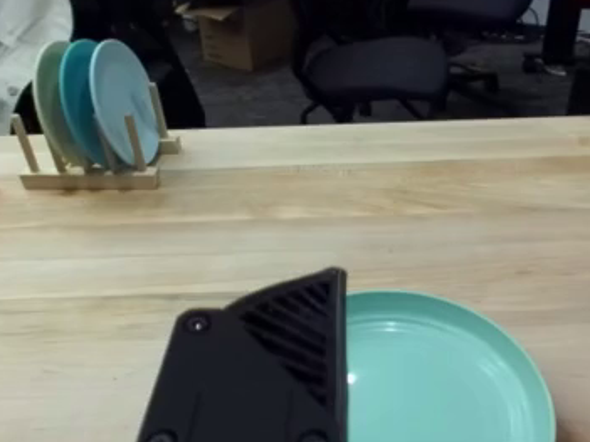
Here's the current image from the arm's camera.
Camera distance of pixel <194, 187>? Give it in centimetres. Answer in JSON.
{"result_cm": 58.2}
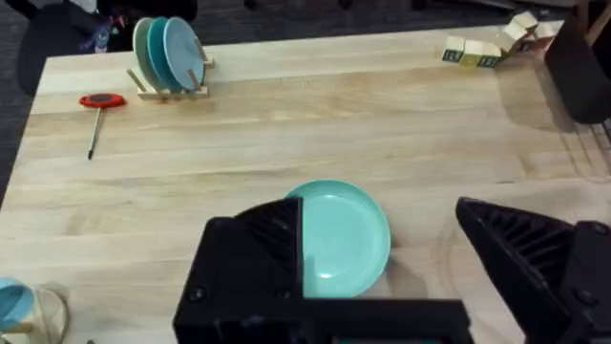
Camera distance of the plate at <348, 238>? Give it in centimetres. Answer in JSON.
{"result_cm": 51.1}
